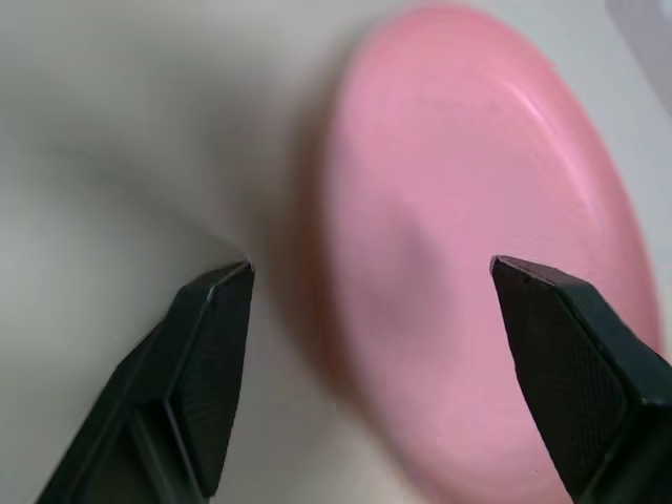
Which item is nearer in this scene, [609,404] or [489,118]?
[609,404]

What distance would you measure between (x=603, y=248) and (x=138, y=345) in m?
0.225

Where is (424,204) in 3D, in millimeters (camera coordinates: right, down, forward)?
(32, -15, 140)

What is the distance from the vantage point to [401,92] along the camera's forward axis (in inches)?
5.77

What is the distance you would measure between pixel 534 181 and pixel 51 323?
0.197m

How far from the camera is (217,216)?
99 millimetres

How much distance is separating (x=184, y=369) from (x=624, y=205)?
243 millimetres

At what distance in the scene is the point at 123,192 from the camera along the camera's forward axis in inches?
3.51

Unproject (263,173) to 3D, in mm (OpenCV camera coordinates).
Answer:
(-18, -20, 108)

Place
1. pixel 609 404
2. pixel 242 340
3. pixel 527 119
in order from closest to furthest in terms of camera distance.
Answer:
pixel 609 404
pixel 242 340
pixel 527 119

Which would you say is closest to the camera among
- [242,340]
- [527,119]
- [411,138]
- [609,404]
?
[609,404]

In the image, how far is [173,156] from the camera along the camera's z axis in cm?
9.7

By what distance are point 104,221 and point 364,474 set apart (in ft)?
0.270

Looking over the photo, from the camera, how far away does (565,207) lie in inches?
8.10

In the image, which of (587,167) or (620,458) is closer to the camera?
(620,458)

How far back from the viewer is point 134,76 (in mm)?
97

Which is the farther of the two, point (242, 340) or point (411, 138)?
point (411, 138)

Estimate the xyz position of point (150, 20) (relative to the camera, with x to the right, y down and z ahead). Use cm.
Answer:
(-4.5, -5.7, 10.3)

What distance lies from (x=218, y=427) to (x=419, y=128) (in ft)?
0.393

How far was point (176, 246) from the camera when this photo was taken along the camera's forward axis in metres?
0.092

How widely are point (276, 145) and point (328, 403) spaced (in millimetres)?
68

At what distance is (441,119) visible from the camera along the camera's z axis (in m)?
0.161

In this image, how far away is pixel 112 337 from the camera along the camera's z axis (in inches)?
3.18
